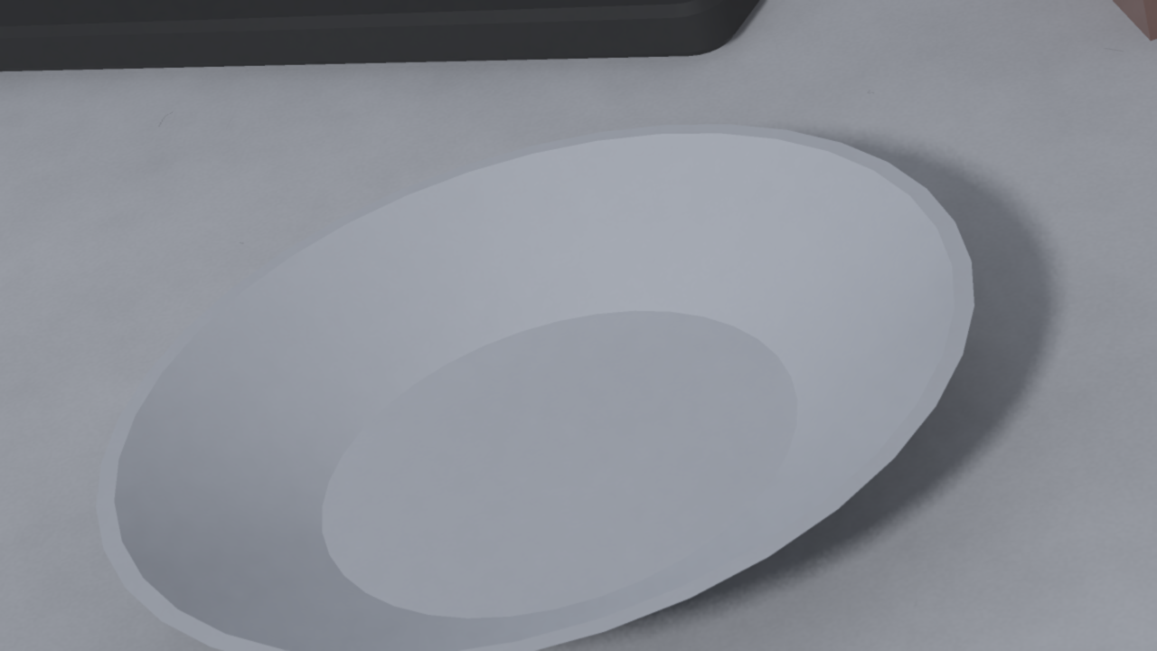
How far back from the lens is the spot at pixel x=583, y=235 in inches?
=> 18.5 in
I'd like the distance from the camera to the spot at pixel x=559, y=510. I need it in inches.
=> 16.4 in
Tell me if the spot at pixel x=583, y=75 is beyond 10 in from the camera. (Y/N)
=> Y
The spot at pixel x=808, y=332 and the spot at pixel x=570, y=48: which one is nearer to the camera?
=> the spot at pixel x=808, y=332
Depth reading at the spot at pixel x=847, y=210 in inches?
=> 17.4 in
How far from the camera would you say the spot at pixel x=203, y=551 is in inches?
=> 16.3 in
What's the as-the-crow-flies distance from the spot at pixel x=570, y=48 to the spot at pixel x=583, y=235 in inches?
=> 3.6 in
